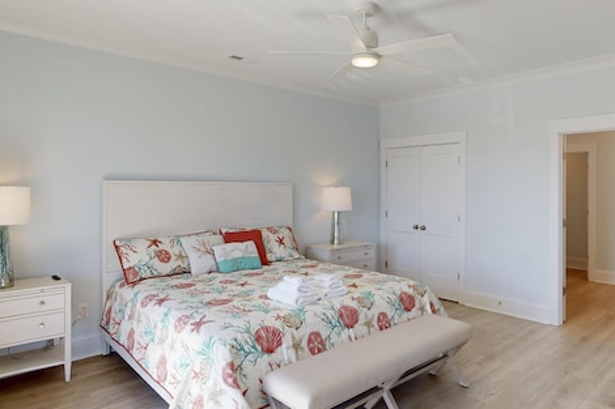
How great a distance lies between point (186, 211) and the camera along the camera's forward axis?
4133 mm

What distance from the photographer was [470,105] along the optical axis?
476 centimetres

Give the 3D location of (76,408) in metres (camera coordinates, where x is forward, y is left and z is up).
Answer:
(2.89, 1.44, -1.29)

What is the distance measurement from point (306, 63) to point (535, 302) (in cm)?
340

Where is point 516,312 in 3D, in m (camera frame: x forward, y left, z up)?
(4.42, -2.27, -1.18)

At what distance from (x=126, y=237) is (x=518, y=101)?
412 cm

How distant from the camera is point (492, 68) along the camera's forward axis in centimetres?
406

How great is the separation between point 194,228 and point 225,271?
677mm

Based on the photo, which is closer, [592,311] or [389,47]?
[389,47]

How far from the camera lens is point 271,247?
14.1 feet

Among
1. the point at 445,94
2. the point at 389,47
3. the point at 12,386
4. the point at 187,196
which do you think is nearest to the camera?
the point at 389,47

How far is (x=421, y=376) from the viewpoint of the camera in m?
3.14

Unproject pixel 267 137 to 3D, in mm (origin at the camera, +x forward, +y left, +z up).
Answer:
(4770, 434, 755)

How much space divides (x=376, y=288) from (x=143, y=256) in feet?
6.31

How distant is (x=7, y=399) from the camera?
10.0 ft

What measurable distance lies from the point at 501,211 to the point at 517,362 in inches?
70.8

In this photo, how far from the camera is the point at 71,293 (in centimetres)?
347

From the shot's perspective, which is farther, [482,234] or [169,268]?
[482,234]

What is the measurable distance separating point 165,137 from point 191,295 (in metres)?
1.75

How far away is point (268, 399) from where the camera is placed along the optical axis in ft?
7.35

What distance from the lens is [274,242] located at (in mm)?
4347

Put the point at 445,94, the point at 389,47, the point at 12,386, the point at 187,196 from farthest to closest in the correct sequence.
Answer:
the point at 445,94 > the point at 187,196 > the point at 12,386 > the point at 389,47

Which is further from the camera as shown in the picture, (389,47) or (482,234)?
(482,234)
